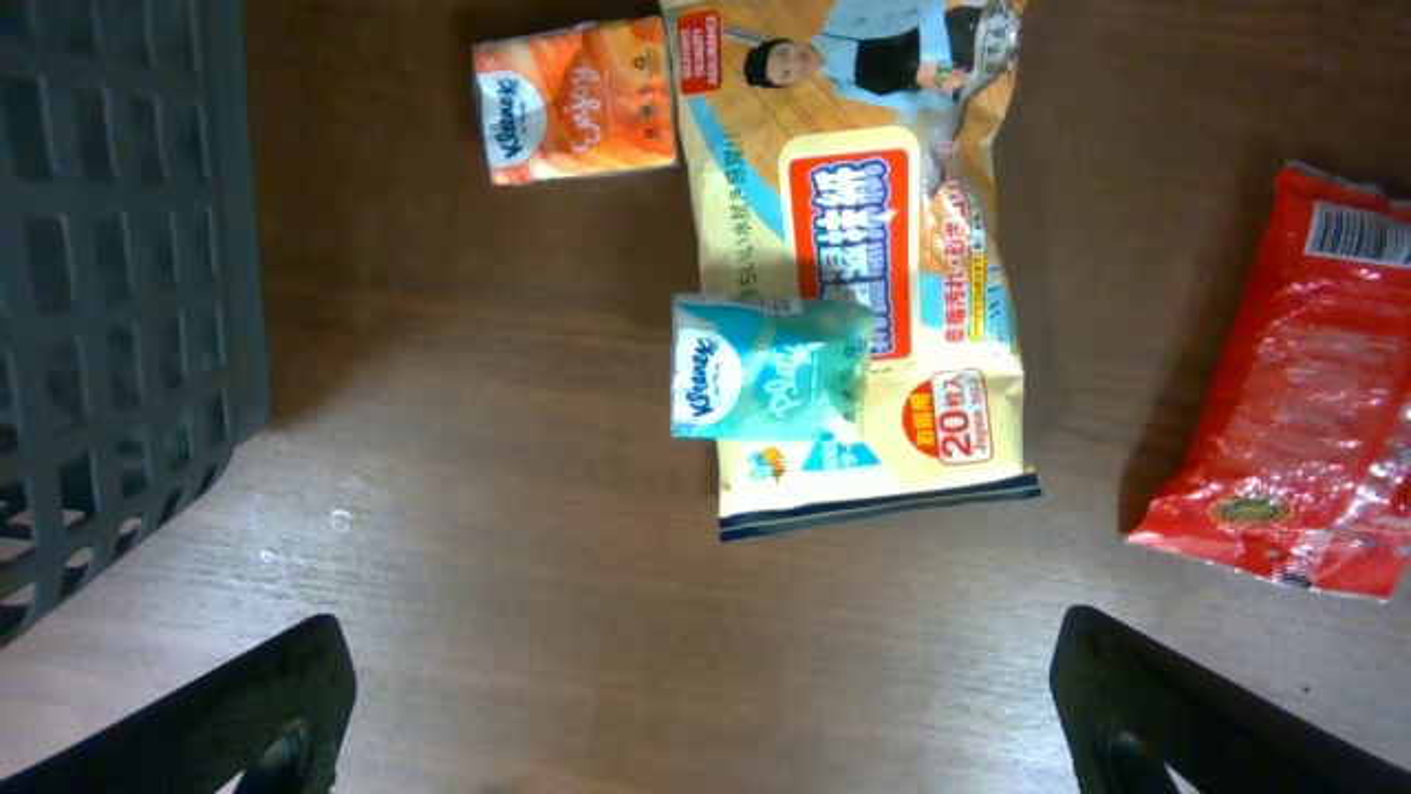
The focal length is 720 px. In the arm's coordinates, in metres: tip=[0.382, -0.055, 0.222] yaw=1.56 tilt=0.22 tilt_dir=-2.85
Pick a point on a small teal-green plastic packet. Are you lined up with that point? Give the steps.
Small teal-green plastic packet: at (772, 356)
Going straight down, the gripper lands at: (735, 376)
Gap right in the image: about 0.013 m
Gap up in the image: about 0.008 m
Image right, in the arm's axes = (cos(yaw), sin(yaw)) = (cos(1.56), sin(1.56)) = (0.011, 1.000)
Image up, in the arm's axes = (-sin(yaw), cos(yaw)) = (-1.000, 0.011)
Move = gap right * image right + gap up * image up = 0.013 * (0.011, 1.000) + 0.008 * (-1.000, 0.011) = (-0.008, 0.013) m
Goal = tip + move = (0.382, -0.055) + (-0.008, 0.013) = (0.374, -0.042) m
Distance to move = sqrt((-0.008)^2 + 0.013^2) = 0.015 m
Lined up (within 0.02 m)? 0.015 < 0.02, so yes
